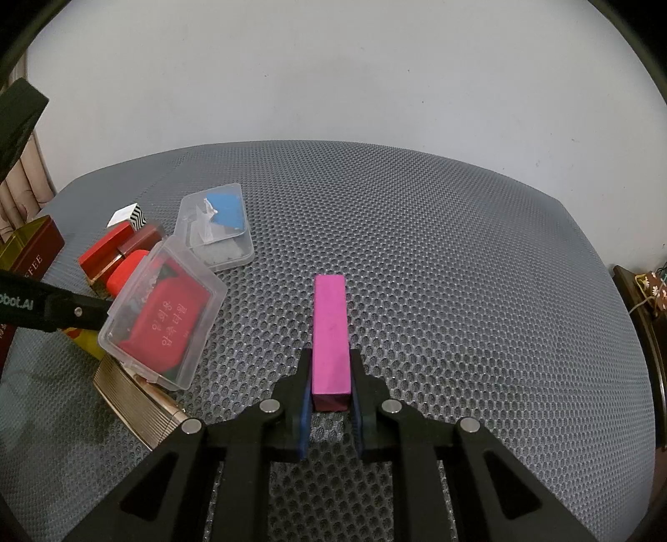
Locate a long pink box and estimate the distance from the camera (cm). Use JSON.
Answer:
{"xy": [330, 333], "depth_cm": 11.8}

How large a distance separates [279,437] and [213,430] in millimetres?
22

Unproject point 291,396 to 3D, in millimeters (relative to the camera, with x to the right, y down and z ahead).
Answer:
(-16, 43, 86)

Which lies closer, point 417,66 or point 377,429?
point 377,429

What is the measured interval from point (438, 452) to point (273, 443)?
52 millimetres

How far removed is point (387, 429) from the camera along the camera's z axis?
71mm

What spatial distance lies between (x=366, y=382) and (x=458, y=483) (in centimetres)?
5.4

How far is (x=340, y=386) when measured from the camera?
10.0cm

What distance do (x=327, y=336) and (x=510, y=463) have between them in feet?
0.304

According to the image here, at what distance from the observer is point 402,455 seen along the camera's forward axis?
0.054 meters

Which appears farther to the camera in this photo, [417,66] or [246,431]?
[417,66]

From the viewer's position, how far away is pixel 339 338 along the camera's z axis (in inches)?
4.56

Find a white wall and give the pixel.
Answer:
(333, 75)

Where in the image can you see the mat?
(458, 270)

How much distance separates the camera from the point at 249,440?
6.0 cm

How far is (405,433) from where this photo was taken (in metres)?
0.064

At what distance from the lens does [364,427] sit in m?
0.072

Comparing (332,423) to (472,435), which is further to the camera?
(332,423)

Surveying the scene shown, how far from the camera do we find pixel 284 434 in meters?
0.069

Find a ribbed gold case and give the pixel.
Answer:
(133, 400)

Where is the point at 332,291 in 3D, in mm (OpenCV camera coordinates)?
(-1, 6, 135)
